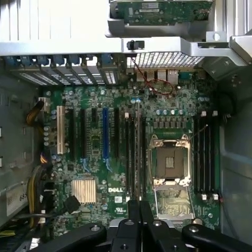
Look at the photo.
> need distance the CPU socket at column 169, row 164 to pixel column 221, row 98
roughly 14.9 cm
> Pixel column 29, row 95 to pixel column 96, row 137, how far?
roughly 13.6 cm
> Is pixel column 239, row 126 farther from the camera than pixel column 207, row 219? Answer yes or no.
no
> From where this photo was taken, how far away is pixel column 161, row 184?
roughly 37.6 cm
> Does the gap between the lens and the CPU socket at column 169, row 164 exceed 50 cm? Answer yes or no.
no
> Pixel column 177, row 193 — depth?
roughly 38.1 cm
